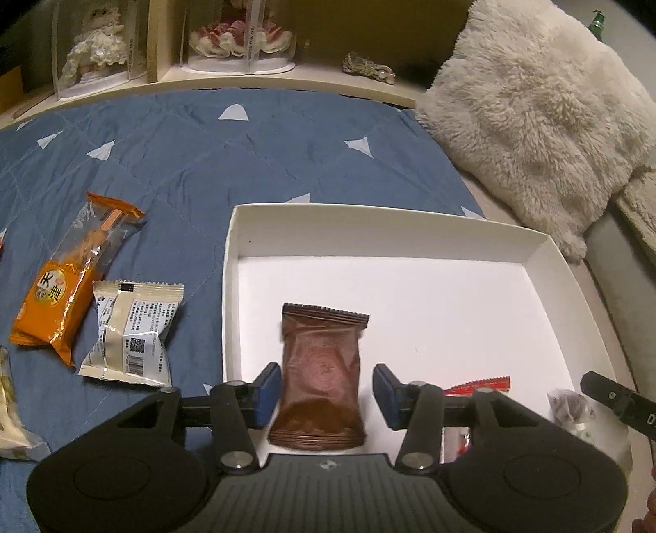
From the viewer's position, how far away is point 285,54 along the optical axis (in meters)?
0.387

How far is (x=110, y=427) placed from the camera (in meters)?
0.062

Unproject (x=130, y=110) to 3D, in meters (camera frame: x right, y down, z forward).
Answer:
(-0.247, -0.238, 0.270)

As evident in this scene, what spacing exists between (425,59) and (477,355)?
2.438 ft

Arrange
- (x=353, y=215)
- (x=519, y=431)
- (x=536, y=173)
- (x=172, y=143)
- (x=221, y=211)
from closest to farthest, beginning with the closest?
(x=519, y=431), (x=353, y=215), (x=221, y=211), (x=172, y=143), (x=536, y=173)

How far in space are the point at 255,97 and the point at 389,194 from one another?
22.6cm

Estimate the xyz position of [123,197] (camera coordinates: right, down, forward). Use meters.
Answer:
(-0.176, -0.088, 0.212)

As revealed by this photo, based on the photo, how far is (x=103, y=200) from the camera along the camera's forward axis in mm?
182

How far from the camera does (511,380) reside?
21.9cm

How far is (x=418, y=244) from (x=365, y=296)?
6.8 cm

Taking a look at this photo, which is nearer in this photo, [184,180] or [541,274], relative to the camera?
[184,180]

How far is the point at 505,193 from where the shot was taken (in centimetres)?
36.1

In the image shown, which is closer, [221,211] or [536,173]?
[221,211]

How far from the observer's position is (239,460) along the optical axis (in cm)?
6.0

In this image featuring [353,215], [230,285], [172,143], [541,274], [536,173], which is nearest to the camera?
[230,285]

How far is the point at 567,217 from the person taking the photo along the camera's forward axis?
331mm

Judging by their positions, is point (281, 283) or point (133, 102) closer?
point (281, 283)

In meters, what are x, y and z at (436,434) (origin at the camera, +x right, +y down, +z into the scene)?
(0.028, 0.035, 0.070)

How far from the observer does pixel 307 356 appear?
180 millimetres

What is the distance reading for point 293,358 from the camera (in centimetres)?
17.7

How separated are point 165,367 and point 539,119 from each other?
471 mm

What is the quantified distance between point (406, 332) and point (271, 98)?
337mm

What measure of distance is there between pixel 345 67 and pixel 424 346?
0.508m
